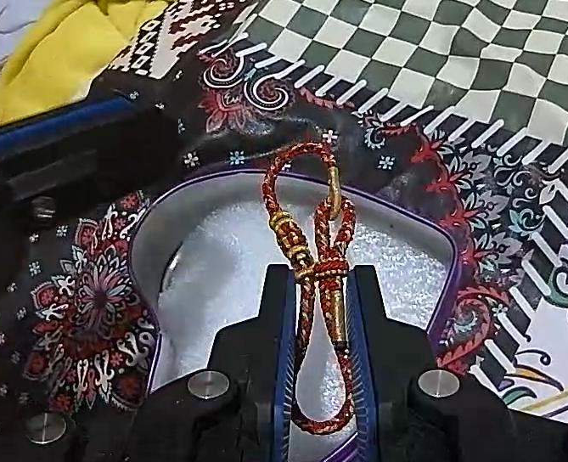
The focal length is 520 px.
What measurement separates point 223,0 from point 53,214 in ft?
0.725

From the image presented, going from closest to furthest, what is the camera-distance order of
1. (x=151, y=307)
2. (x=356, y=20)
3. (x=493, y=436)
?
(x=493, y=436) < (x=151, y=307) < (x=356, y=20)

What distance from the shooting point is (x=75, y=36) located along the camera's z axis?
35.5 cm

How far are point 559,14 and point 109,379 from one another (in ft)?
0.770

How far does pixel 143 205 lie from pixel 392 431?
0.162m

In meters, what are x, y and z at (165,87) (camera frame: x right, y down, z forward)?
(-0.056, -0.066, 0.236)

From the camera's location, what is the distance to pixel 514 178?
170mm

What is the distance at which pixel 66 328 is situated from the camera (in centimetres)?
20.8

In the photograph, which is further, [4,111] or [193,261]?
[4,111]

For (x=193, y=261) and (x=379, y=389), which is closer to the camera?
(x=379, y=389)

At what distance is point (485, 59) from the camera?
188mm

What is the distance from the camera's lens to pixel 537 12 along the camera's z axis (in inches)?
7.79

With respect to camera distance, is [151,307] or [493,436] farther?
[151,307]

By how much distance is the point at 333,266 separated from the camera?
0.126 meters

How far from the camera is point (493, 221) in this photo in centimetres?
17.1

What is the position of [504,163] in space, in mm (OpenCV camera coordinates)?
(78, -22, 172)

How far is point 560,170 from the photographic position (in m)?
0.161

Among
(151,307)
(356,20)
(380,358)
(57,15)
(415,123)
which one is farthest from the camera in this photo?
(57,15)

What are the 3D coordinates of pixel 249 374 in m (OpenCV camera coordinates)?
(-0.006, 0.025, 0.088)

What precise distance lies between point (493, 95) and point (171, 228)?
126 mm

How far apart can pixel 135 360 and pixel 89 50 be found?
26.3 cm

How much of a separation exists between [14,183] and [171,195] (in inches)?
3.27

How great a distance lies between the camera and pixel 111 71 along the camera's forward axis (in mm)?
271
